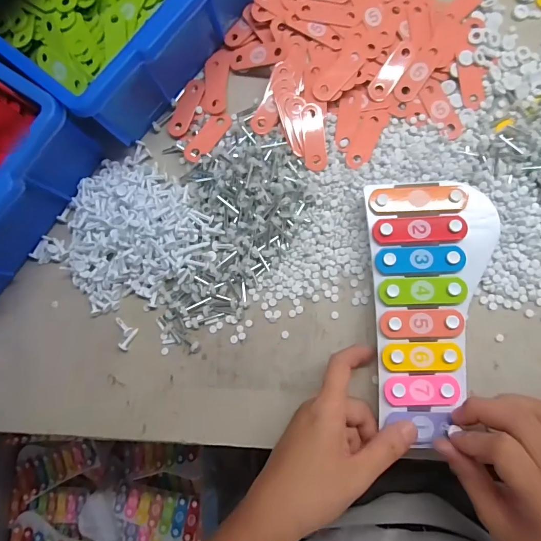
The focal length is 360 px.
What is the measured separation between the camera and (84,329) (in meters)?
0.390

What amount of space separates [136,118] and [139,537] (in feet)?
2.839

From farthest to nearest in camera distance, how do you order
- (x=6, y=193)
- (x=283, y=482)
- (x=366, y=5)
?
(x=366, y=5)
(x=6, y=193)
(x=283, y=482)

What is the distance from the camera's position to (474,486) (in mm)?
262

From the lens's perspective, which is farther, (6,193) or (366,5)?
(366,5)

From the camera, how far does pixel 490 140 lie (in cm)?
35.0

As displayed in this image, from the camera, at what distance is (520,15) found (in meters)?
0.366

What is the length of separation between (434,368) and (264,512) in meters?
0.170

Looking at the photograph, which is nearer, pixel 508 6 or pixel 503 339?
pixel 503 339

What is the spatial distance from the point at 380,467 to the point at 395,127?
313mm

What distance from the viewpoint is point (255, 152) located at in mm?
366

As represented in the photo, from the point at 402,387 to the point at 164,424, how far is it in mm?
225

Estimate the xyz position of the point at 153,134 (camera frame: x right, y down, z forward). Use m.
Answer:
(-0.131, -0.153, 0.410)

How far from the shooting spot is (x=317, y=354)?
1.151 feet

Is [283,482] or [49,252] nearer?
[283,482]

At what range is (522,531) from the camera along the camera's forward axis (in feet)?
0.791

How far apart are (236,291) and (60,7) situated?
0.350 metres

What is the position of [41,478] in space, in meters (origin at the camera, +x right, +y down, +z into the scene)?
(-0.517, 0.469, 0.870)

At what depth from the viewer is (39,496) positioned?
89.4 cm

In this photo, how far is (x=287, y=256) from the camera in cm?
36.5

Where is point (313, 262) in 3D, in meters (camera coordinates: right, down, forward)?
(0.043, -0.009, 0.360)

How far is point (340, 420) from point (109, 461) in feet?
2.735

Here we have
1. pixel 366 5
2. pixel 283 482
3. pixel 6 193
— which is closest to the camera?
pixel 283 482
